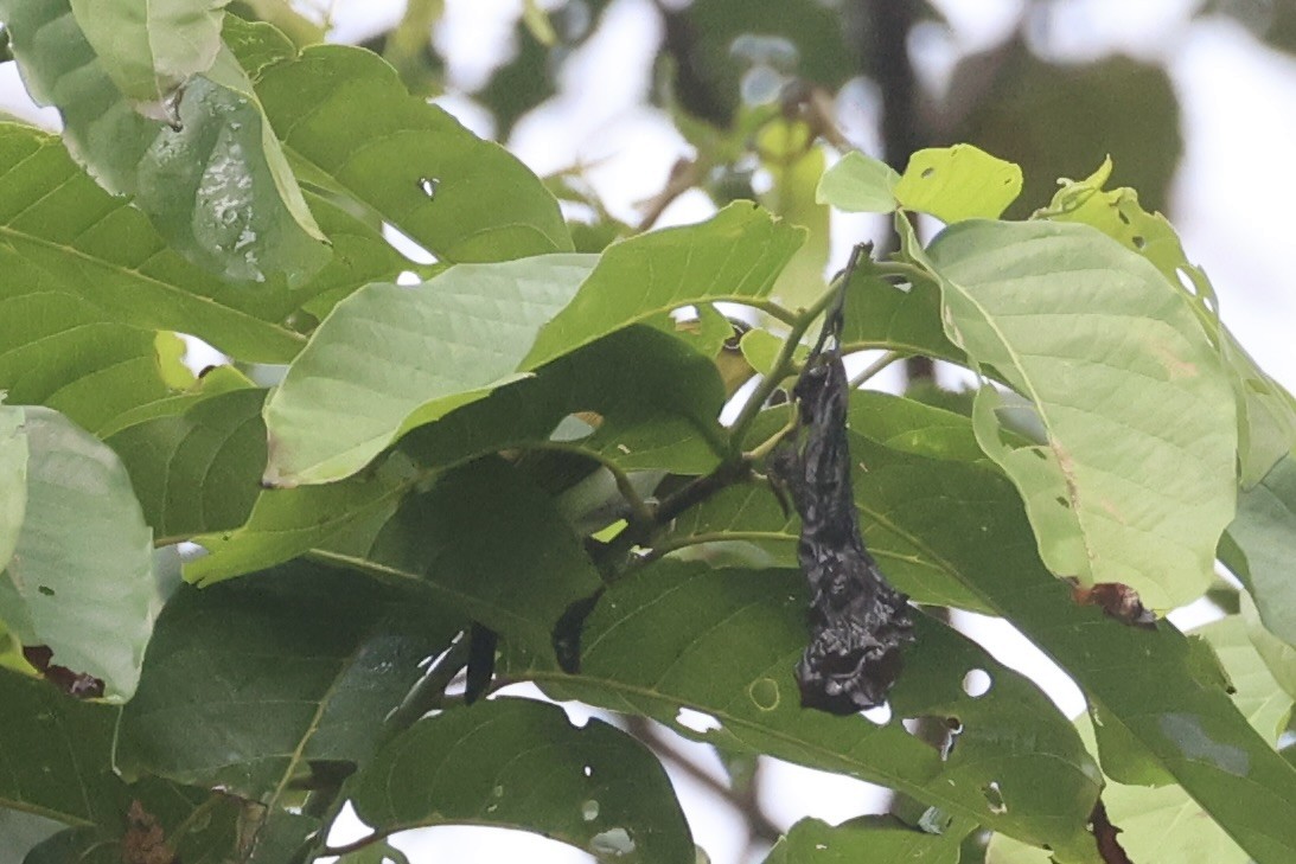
Held next to each other, which is bigger, the dark hanging object at (836, 542) or the leaf with holes at (766, 711)? -> The leaf with holes
Depth check: which is nearer the camera, the leaf with holes at (766, 711) or the dark hanging object at (836, 542)? -> The dark hanging object
Find the real distance, not the image one, between the dark hanging object at (836, 542) and the leaf with holes at (766, 711). -> 12.2 centimeters
